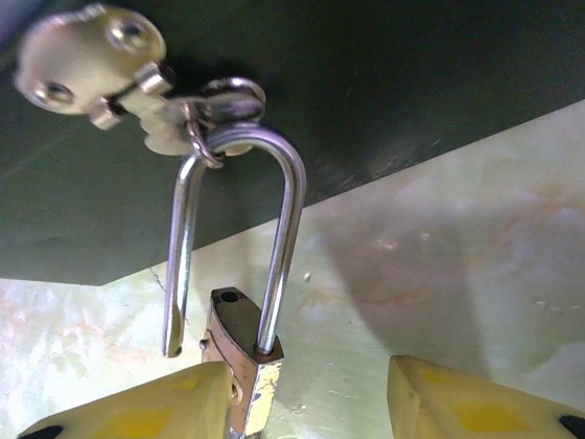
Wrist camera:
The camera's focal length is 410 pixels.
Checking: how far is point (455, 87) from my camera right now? 7.4 centimetres
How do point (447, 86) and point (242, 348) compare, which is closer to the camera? point (447, 86)
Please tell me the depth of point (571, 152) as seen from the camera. 8.9 centimetres
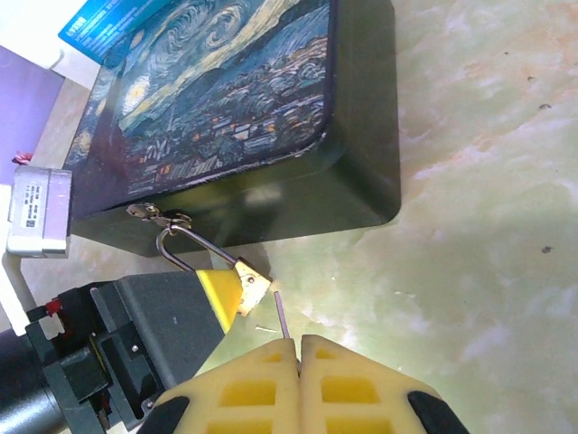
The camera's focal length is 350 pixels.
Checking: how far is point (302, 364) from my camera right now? 7.4 centimetres
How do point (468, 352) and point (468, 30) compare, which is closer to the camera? point (468, 352)
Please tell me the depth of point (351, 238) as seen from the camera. 20.4 centimetres
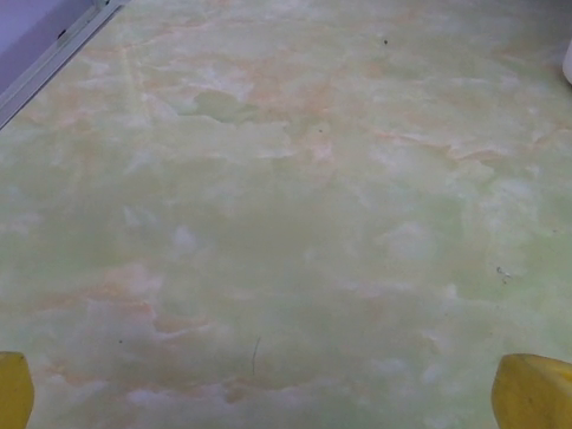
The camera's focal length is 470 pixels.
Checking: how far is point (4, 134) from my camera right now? 25.3 centimetres
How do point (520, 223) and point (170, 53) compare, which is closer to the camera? point (520, 223)
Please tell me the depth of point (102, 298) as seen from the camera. 18.6 centimetres
